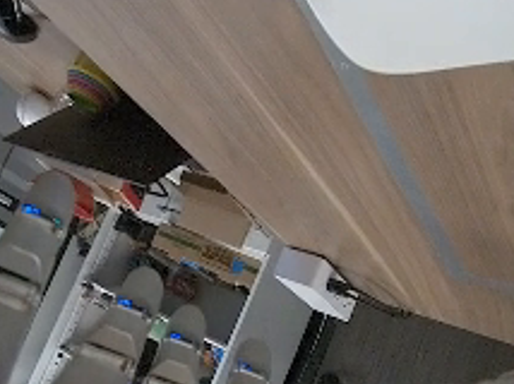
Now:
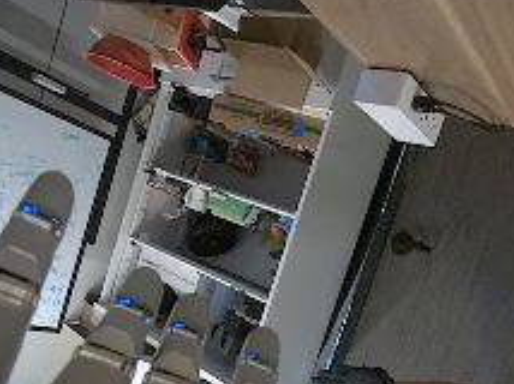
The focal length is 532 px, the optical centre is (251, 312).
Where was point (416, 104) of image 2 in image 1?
[330, 286]
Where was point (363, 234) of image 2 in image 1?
[288, 381]
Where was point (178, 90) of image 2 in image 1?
[125, 212]
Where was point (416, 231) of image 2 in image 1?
[342, 374]
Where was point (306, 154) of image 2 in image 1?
[243, 289]
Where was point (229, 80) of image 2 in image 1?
[175, 212]
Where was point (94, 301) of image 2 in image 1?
out of view
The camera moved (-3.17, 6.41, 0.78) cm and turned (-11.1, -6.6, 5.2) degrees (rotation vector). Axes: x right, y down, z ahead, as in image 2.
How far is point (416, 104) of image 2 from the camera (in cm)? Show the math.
Same point in image 1: (330, 286)
Lens distortion: small, but non-square pixels can throw off triangulation
Depth ≈ 70.5 cm
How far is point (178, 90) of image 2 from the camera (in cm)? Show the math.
Same point in image 1: (125, 212)
Lens distortion: small, but non-square pixels can throw off triangulation
Depth ≈ 224.7 cm
